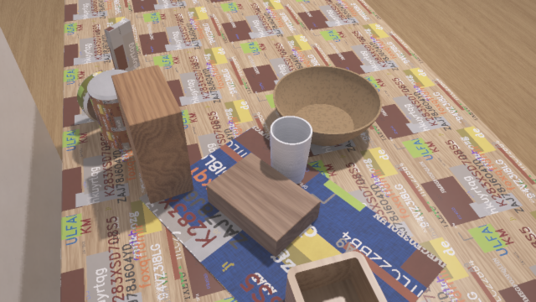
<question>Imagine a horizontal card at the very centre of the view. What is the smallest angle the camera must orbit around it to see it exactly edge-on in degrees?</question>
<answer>45</answer>
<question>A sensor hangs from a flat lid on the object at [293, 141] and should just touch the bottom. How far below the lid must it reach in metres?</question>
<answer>0.088</answer>
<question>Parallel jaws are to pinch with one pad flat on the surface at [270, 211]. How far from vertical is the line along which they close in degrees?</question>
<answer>0</answer>
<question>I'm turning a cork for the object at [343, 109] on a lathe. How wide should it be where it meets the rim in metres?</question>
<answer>0.172</answer>
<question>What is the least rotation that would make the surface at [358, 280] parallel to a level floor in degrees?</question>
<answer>90</answer>
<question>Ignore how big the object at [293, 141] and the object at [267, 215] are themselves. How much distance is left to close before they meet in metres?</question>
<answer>0.006</answer>
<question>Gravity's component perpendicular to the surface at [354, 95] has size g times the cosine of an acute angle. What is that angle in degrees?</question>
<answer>58</answer>
